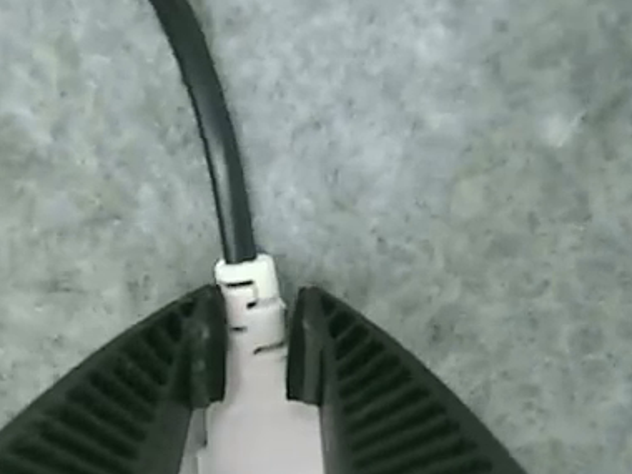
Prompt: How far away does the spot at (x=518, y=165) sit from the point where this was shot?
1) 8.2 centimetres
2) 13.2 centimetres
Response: 2

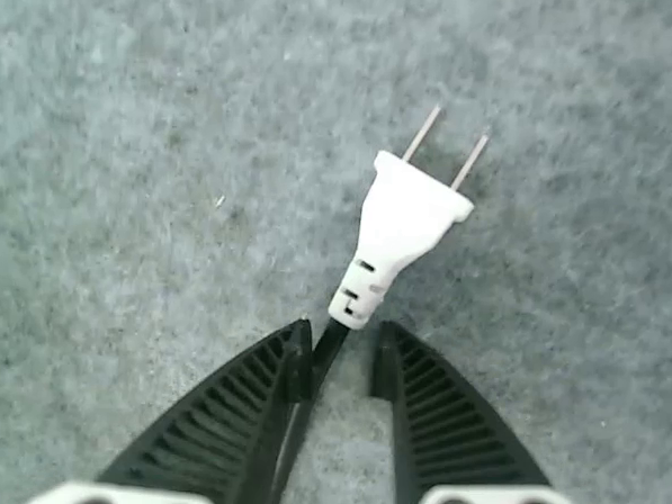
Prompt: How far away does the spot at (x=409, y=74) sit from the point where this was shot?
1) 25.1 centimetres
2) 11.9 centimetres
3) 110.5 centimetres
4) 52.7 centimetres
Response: 2

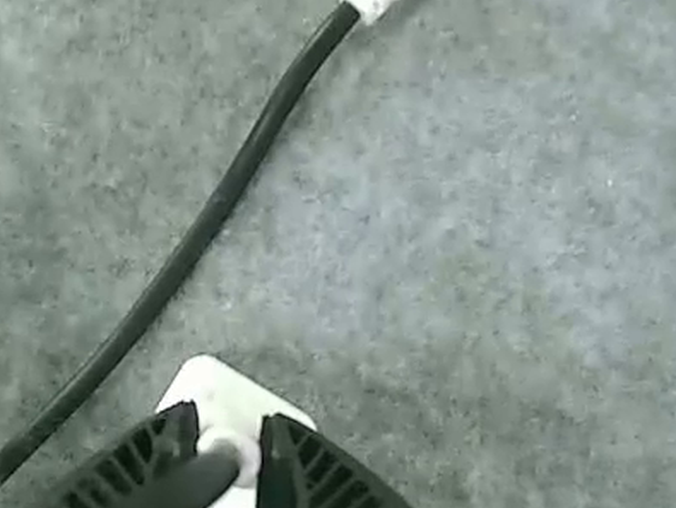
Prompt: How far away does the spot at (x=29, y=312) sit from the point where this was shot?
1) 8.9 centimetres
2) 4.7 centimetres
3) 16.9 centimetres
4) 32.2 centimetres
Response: 3

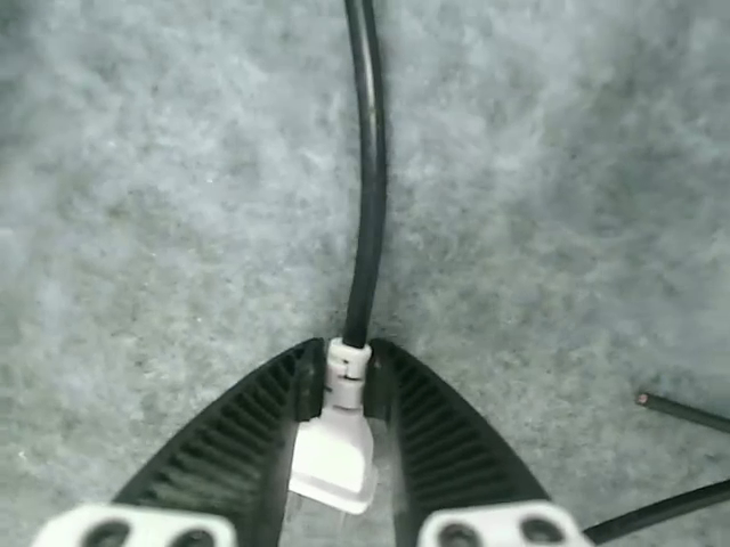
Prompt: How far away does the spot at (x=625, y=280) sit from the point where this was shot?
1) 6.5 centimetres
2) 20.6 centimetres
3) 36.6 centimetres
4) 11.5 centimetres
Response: 4

